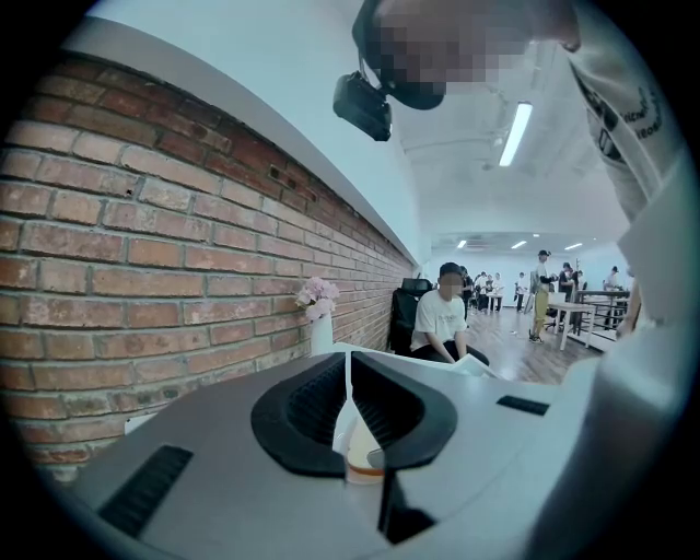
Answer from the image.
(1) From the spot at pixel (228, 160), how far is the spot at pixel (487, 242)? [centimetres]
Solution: 664.5 cm
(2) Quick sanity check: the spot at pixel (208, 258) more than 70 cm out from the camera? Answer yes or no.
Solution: no
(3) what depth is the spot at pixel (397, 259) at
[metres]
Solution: 1.845 m
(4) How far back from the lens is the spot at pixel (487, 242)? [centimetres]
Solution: 457.6 cm
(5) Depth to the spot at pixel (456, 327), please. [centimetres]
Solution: 113.4 cm
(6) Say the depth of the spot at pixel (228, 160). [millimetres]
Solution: 298 mm
